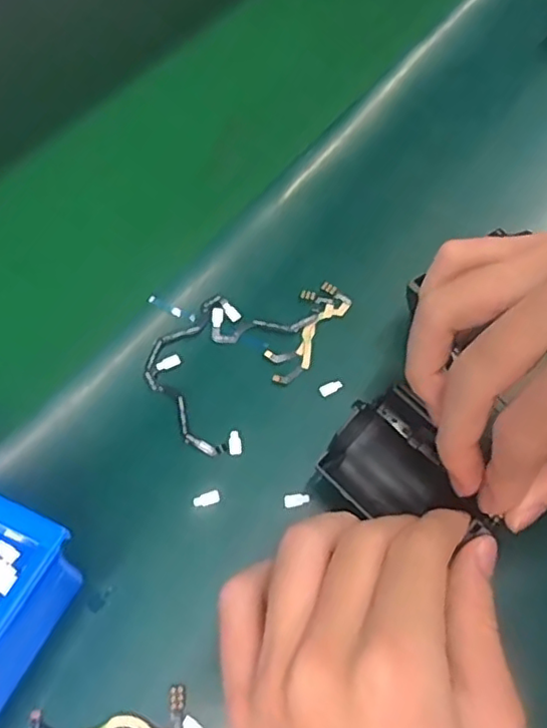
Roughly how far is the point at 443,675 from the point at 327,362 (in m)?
0.161

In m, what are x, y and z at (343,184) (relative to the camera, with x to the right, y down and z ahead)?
(0.041, -0.103, 0.347)

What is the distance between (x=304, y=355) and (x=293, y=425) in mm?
37

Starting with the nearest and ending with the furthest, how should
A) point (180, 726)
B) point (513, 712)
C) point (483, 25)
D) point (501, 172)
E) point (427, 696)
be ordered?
point (427, 696) → point (513, 712) → point (180, 726) → point (501, 172) → point (483, 25)

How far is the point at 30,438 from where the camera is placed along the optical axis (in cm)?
28.7

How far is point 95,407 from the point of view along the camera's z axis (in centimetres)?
29.3

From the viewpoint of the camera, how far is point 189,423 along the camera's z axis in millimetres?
293

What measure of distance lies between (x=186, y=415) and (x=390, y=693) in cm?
15.8

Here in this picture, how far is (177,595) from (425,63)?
34.4cm

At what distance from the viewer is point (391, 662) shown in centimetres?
17.0

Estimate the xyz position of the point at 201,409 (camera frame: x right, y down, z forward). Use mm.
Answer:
(-31, 19, 296)

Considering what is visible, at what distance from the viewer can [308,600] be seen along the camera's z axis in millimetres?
200

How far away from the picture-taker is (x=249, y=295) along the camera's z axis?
0.321 m

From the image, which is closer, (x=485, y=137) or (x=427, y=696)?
(x=427, y=696)

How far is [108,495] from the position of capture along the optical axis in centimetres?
27.7

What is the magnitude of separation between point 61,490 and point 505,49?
38.8cm

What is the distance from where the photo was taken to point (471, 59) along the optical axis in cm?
39.9

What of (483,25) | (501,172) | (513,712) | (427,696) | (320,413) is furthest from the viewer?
(483,25)

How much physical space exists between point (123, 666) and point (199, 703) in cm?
3.1

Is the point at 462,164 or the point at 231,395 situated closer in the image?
the point at 231,395

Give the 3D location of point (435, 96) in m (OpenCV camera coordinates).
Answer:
(0.104, -0.172, 0.383)

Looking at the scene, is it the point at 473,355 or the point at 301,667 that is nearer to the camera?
the point at 301,667

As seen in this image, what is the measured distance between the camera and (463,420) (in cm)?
21.6
